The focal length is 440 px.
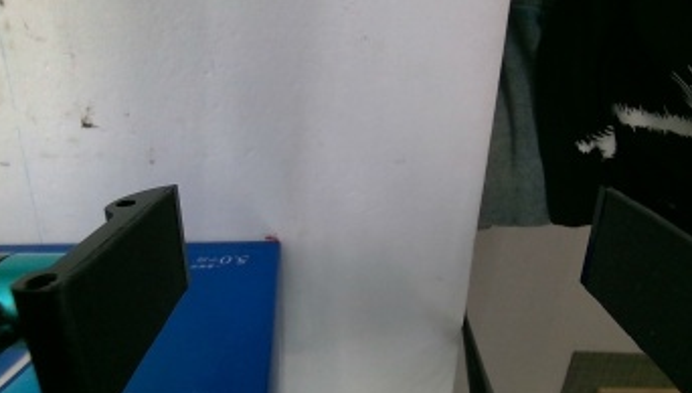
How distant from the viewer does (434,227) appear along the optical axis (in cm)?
32.1

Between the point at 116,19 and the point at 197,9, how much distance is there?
0.154 ft

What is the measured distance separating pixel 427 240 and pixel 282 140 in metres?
0.128

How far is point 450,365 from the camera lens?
0.366 m

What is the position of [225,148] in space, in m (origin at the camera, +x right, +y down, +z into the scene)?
(-0.078, -0.031, 0.285)

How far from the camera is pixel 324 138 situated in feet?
0.954

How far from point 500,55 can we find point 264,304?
215 mm

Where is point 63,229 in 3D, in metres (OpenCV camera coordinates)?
(-0.188, 0.022, 0.291)

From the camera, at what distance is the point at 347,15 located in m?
0.267

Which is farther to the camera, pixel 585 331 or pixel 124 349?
pixel 585 331

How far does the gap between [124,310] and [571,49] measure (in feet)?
1.312

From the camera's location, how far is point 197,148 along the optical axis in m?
0.283

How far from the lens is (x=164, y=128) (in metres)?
0.277

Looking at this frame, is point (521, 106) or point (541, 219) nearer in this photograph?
point (521, 106)

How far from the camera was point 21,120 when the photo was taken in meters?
0.266

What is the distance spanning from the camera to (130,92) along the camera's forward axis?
0.268 meters

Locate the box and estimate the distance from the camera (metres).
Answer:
(221, 355), 0.196 metres
